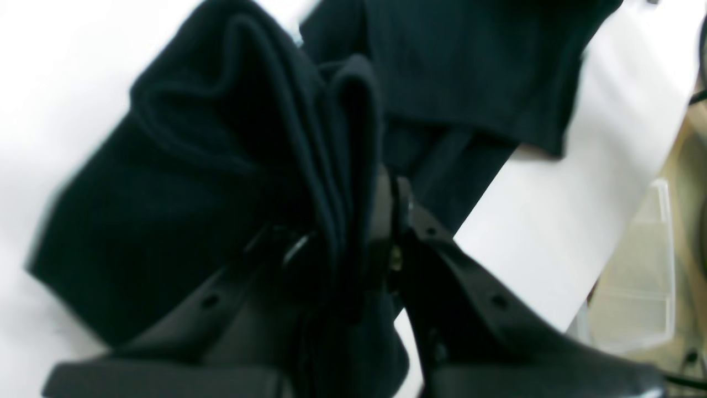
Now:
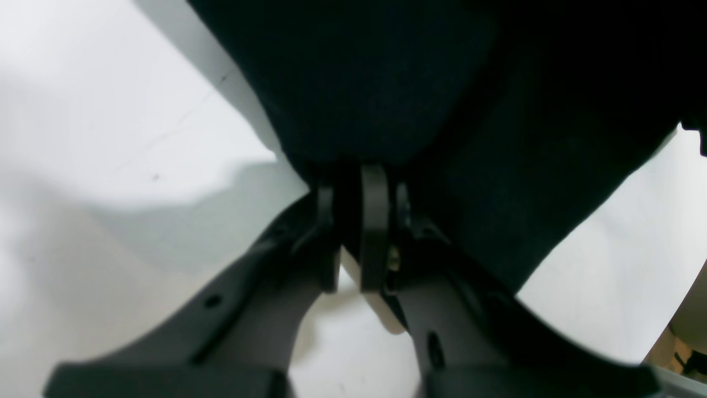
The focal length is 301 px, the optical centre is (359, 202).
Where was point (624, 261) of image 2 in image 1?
hidden
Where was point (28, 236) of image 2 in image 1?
out of view
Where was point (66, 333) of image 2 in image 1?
out of view
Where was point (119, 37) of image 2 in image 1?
[23, 278]
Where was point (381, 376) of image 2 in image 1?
out of view
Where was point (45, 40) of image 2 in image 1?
out of view
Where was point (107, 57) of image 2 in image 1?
[19, 292]
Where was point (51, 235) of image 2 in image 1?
out of view
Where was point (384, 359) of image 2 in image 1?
out of view
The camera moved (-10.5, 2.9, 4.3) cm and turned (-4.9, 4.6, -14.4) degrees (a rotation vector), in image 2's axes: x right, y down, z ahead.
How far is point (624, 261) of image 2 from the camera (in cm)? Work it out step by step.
Match in image 1: hidden, so can't triangulate
Depth ≈ 18.1 cm
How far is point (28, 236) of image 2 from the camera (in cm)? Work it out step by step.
Match in image 1: out of view, so can't triangulate
Depth ≈ 7.9 cm
